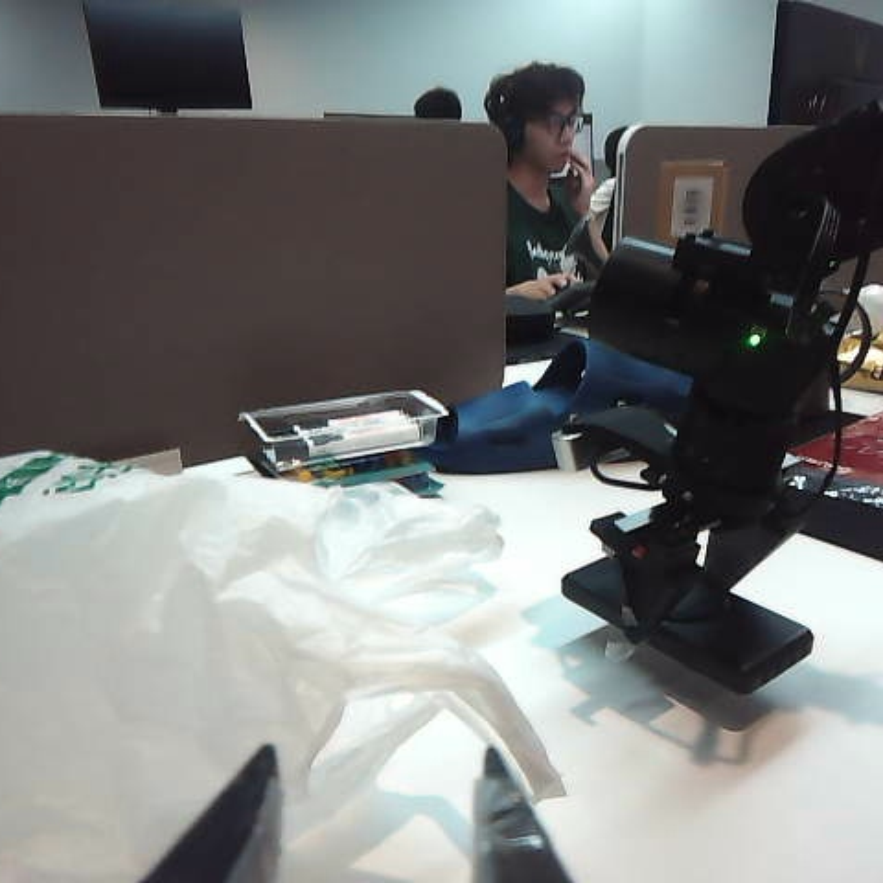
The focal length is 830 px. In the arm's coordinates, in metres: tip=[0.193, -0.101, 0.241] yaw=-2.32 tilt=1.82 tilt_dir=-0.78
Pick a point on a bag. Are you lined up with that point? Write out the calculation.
Bag: pixel (92, 624)
Going straight down, the gripper lands: below the image
Error right in the image: about -0.139 m
Error up in the image: about 0.213 m
Image right, in the arm's axes = (cos(yaw), sin(yaw)) = (cos(-2.32), sin(-2.32)) = (-0.681, -0.732)
Image up, in the arm's axes = (-sin(yaw), cos(yaw)) = (0.732, -0.681)
Move = error right * image right + error up * image up = -0.139 * (-0.681, -0.732) + 0.213 * (0.732, -0.681) = (0.251, -0.043) m
New position = tip + move = (0.193, -0.101) + (0.251, -0.043) = (0.444, -0.144) m
Length of the move = sqrt(0.251^2 + (-0.043)^2) = 0.255 m
Lined up (within 0.02 m)? 0.255 >= 0.02, so no
